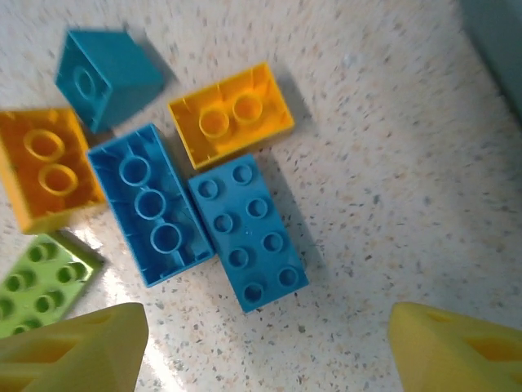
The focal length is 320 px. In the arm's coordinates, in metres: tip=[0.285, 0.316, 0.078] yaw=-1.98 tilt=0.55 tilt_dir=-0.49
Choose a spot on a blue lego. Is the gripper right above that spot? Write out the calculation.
Blue lego: pixel (247, 232)
Spot straight below the gripper: (261, 289)
Offset right in the picture ≈ -0.005 m
Offset up in the picture ≈ 0.025 m
Picture right, in the arm's axes = (cos(yaw), sin(yaw)) = (cos(-1.98), sin(-1.98)) = (-0.398, -0.917)
Picture up, in the arm's axes = (-sin(yaw), cos(yaw)) = (0.917, -0.398)
Move = offset right · picture right + offset up · picture up = -0.005 · (-0.398, -0.917) + 0.025 · (0.917, -0.398) = (0.025, -0.005) m
Target = tip + move = (0.285, 0.316) + (0.025, -0.005) = (0.310, 0.311) m
Length of the move = √(0.025² + (-0.005)²) = 0.025 m
Lined up (within 0.02 m)? 0.025 ≥ 0.02, so no
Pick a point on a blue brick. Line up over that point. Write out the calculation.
Blue brick: pixel (108, 79)
Spot straight below the gripper: (261, 289)
Offset right in the picture ≈ -0.063 m
Offset up in the picture ≈ 0.087 m
Picture right, in the arm's axes = (cos(yaw), sin(yaw)) = (cos(-1.98), sin(-1.98)) = (-0.398, -0.917)
Picture up, in the arm's axes = (-sin(yaw), cos(yaw)) = (0.917, -0.398)
Move = offset right · picture right + offset up · picture up = -0.063 · (-0.398, -0.917) + 0.087 · (0.917, -0.398) = (0.105, 0.023) m
Target = tip + move = (0.285, 0.316) + (0.105, 0.023) = (0.390, 0.339) m
Length of the move = √(0.105² + 0.023²) = 0.107 m
Lined up before the move (within 0.02 m)? 0.107 ≥ 0.02, so no
